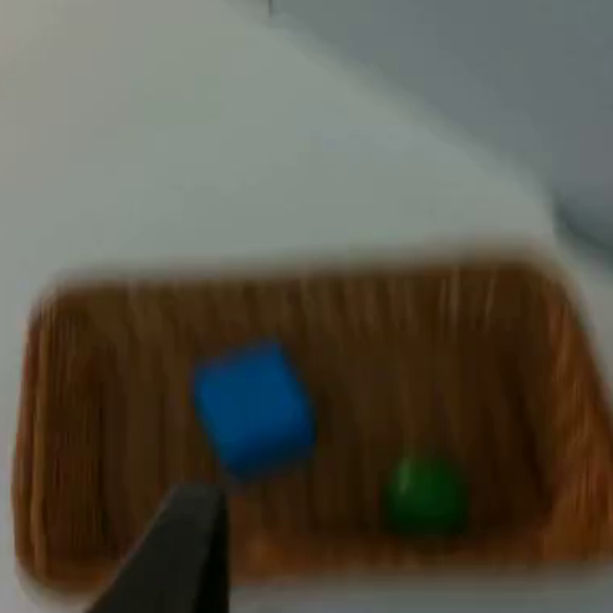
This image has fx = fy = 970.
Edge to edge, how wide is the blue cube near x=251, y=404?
52 mm
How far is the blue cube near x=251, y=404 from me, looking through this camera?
490 mm
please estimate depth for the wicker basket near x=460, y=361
556 mm
